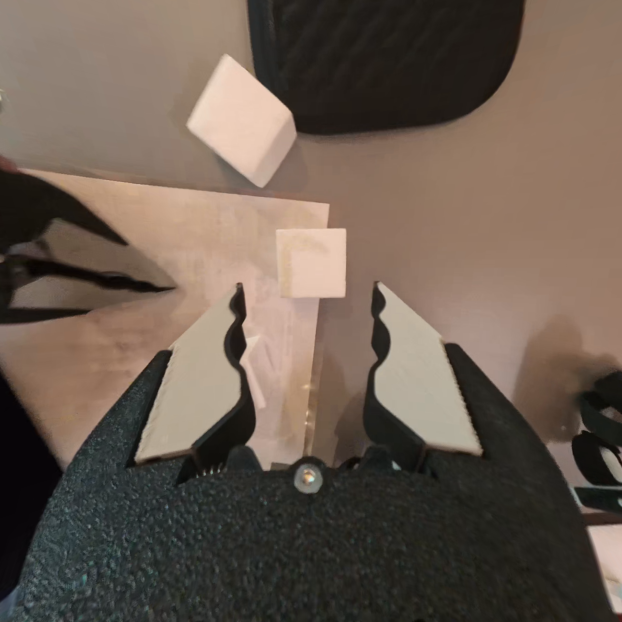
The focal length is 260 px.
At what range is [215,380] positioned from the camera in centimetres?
7.7

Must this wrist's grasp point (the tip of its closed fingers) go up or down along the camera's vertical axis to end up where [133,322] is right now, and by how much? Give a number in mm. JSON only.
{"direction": "down", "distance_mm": 25}

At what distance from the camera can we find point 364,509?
0.155 ft

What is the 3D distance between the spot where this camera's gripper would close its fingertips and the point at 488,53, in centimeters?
20.4

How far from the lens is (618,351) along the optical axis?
252 mm

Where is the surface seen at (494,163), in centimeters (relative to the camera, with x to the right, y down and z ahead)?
(14.9, -12.0, 21.2)

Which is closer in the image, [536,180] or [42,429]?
[536,180]

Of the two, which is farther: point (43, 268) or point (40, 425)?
point (40, 425)

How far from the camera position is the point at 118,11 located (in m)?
0.19

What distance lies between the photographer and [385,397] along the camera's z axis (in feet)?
0.24

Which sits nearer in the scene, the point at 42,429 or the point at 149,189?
the point at 149,189

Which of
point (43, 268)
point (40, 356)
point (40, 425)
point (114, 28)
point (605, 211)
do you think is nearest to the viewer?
point (43, 268)

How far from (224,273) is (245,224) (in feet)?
0.16

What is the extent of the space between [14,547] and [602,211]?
61.6cm

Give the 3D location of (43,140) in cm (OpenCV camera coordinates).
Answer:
(-21.7, -13.8, 21.2)

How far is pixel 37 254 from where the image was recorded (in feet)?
0.51

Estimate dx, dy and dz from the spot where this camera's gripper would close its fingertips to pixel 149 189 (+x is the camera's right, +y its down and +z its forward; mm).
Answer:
(-136, -89, 68)

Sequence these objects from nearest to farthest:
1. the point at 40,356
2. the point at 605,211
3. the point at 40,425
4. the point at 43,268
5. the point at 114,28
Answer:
1. the point at 43,268
2. the point at 114,28
3. the point at 605,211
4. the point at 40,356
5. the point at 40,425

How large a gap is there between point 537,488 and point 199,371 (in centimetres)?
8.7

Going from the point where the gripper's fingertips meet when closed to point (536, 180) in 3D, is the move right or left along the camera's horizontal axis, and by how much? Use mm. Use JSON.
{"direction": "right", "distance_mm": 186}

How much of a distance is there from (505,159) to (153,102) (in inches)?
11.19

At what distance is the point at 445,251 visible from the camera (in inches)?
9.12

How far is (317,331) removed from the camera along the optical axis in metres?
0.25

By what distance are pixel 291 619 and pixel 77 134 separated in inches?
12.40

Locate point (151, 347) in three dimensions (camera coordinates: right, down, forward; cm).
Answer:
(-15.6, 3.6, 25.5)

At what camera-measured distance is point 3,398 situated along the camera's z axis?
0.25 metres

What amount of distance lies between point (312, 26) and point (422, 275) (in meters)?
0.20
